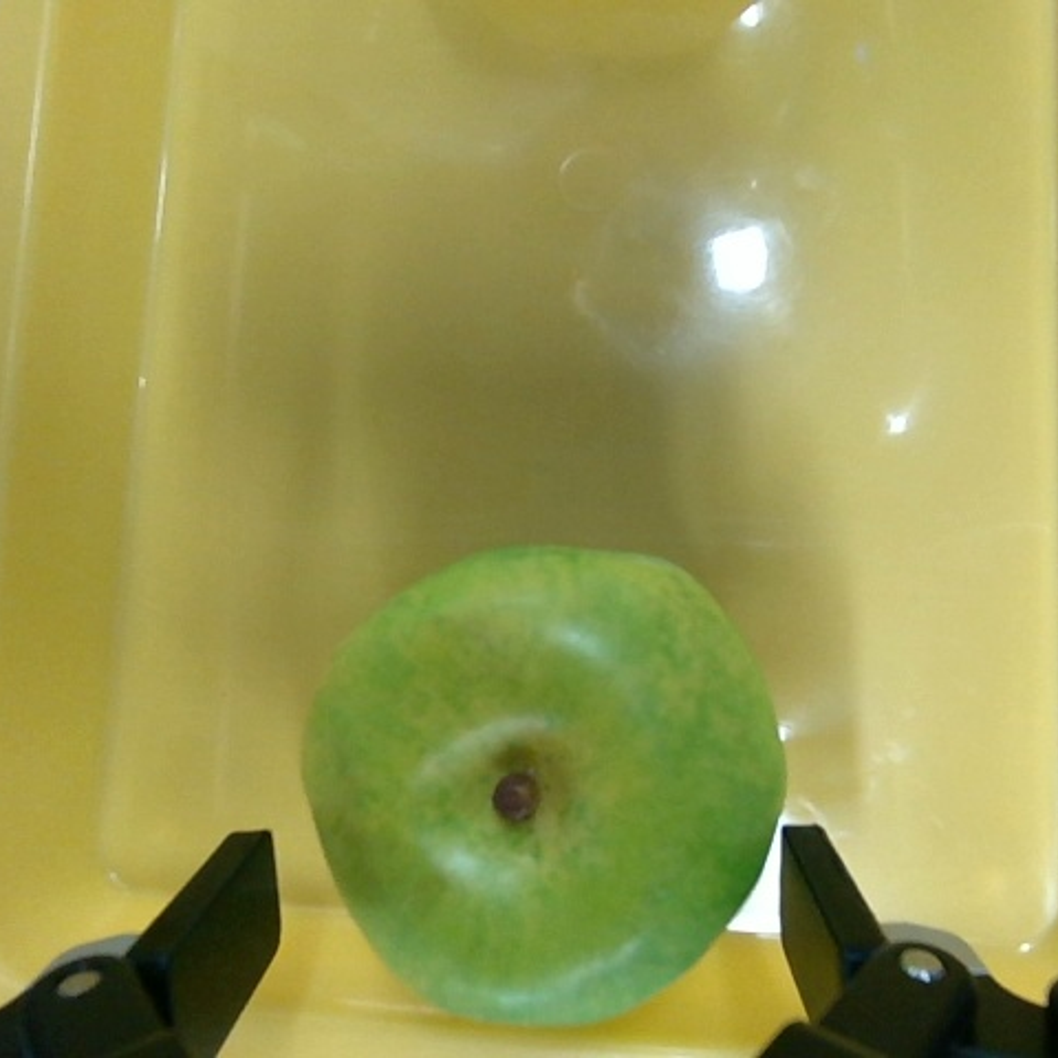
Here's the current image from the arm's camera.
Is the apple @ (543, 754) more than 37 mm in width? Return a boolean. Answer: true
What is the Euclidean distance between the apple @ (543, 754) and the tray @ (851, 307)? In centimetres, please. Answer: 13.0 cm
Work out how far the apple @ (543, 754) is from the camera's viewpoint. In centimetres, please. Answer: 12.1 cm
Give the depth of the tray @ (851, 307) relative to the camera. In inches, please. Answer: 7.7 in
